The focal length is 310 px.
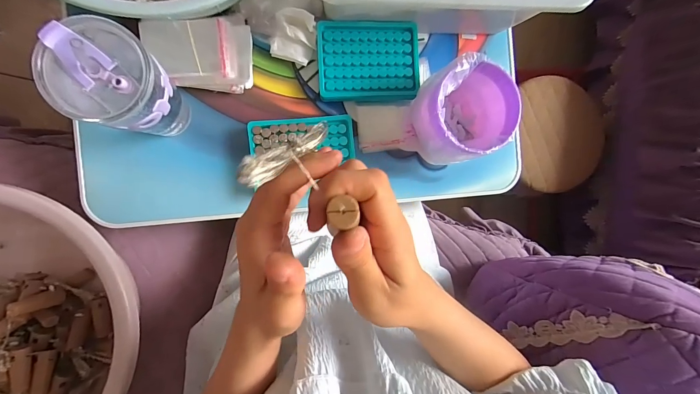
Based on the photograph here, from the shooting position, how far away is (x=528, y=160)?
74.3cm

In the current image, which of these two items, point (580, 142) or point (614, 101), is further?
point (614, 101)

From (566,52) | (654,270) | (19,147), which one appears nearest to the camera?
(654,270)

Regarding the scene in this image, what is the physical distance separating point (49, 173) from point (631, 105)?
1.109m

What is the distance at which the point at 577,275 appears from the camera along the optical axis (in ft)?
1.190

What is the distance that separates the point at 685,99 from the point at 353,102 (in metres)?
0.683

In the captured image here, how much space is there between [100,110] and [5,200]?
0.548 ft

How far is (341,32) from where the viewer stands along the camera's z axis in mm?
403

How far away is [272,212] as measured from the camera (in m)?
0.174

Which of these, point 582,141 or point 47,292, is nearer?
point 47,292

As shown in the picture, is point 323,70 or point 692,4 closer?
point 323,70

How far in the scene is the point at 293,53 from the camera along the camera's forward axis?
40.6 cm

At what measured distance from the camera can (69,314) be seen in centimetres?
41.6

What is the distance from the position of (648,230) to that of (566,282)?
1.496 feet

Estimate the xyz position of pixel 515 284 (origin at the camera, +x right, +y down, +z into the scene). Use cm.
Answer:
(22.1, 11.7, 42.0)

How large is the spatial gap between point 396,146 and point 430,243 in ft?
0.561

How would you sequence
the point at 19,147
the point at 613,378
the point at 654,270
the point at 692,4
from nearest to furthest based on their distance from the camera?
the point at 613,378 < the point at 654,270 < the point at 19,147 < the point at 692,4

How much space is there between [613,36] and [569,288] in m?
0.915

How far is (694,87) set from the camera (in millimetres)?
613

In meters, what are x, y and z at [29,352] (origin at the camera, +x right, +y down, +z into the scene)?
(-0.381, 0.185, 0.375)

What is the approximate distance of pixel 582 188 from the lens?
86.3 cm

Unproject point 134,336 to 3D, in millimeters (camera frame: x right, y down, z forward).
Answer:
(-233, 151, 341)

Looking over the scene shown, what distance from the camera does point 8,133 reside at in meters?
0.468
